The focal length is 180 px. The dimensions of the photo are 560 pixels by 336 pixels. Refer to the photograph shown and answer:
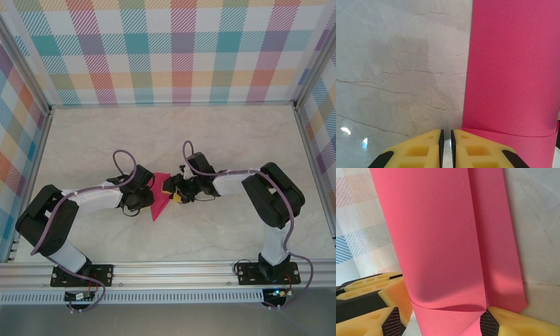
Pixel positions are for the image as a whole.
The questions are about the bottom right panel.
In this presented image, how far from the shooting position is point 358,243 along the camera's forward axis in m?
0.354

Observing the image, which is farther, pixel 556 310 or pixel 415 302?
pixel 415 302

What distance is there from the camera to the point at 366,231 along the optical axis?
260mm

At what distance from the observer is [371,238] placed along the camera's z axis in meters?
0.251

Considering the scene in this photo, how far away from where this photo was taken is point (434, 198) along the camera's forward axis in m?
0.072

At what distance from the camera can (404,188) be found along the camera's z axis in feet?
0.244

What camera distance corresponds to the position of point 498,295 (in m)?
0.083

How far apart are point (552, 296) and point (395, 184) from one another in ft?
0.252

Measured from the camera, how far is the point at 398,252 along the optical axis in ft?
0.300

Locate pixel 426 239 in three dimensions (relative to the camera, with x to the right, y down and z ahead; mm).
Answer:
(-10, -6, 82)

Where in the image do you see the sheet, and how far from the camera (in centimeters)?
(439,230), 7.8 centimeters

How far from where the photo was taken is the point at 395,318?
0.086m

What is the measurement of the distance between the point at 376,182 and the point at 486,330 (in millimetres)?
86

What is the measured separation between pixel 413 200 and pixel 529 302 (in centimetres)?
6.6

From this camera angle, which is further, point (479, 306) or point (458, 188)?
point (479, 306)

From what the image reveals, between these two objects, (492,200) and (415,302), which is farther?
(415,302)

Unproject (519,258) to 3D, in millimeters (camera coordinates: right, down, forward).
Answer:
(28, 2, 72)

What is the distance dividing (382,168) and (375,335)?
6.7 cm
